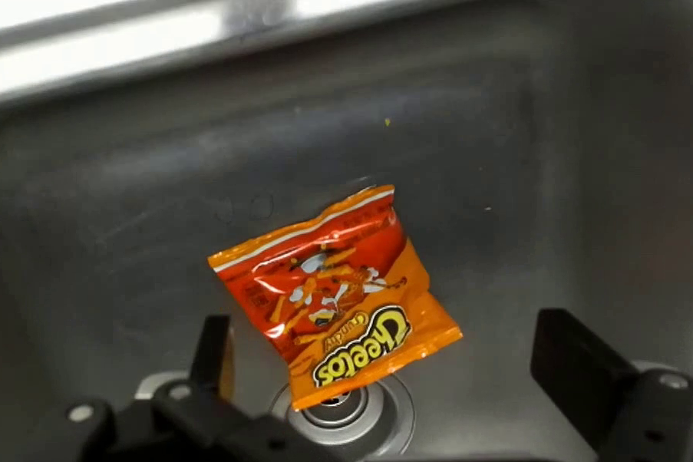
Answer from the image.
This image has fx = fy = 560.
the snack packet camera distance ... 342 mm
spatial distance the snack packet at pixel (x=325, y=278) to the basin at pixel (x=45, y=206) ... 174 mm
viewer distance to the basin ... 337 mm
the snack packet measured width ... 106 mm
